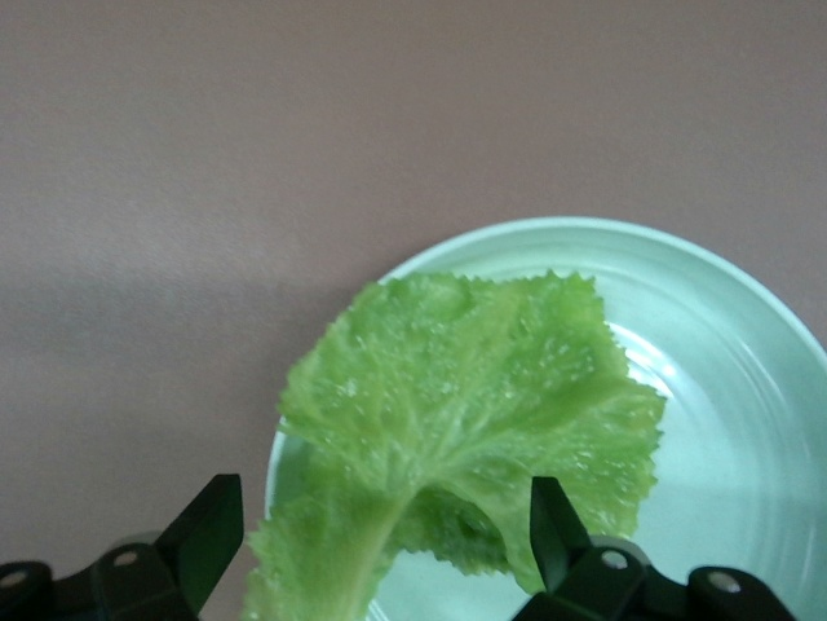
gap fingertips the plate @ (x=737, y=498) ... 13 cm
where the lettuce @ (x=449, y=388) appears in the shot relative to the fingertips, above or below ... above
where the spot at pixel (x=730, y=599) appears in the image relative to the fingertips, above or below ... below
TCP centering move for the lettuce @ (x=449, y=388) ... 2 cm right, 4 cm up
